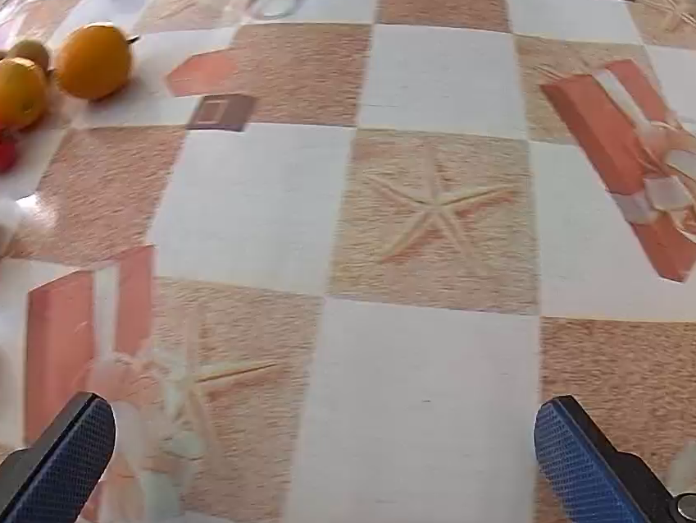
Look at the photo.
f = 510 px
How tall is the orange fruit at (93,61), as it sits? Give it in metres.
Its top is 0.030m up.
